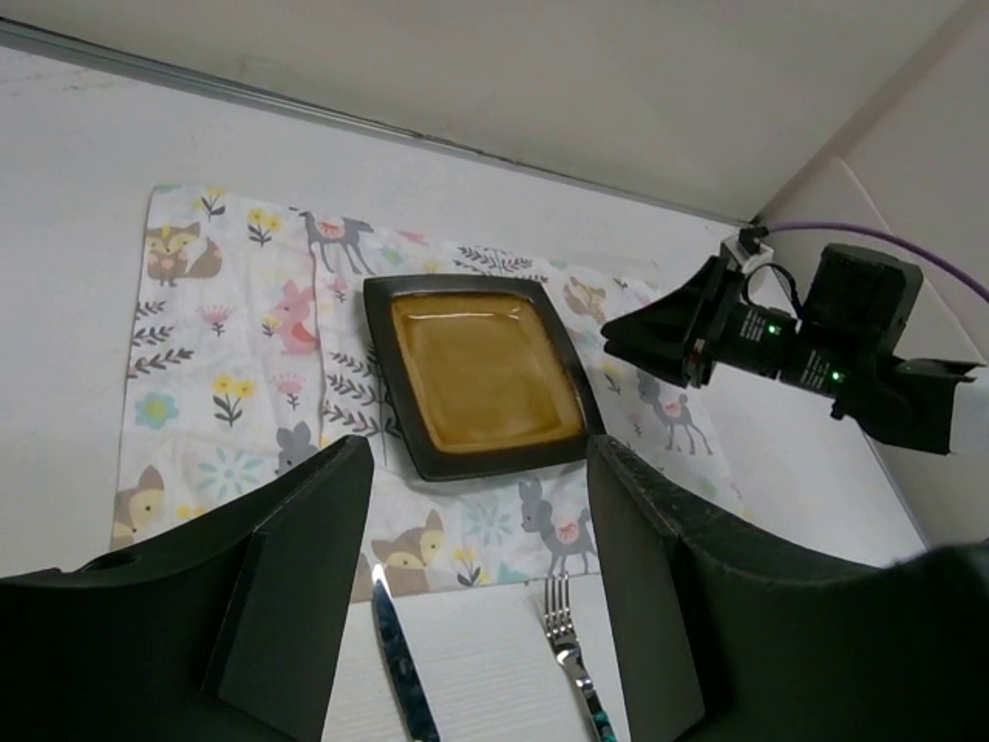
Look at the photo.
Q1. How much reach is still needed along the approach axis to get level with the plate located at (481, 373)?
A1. 0.263 m.

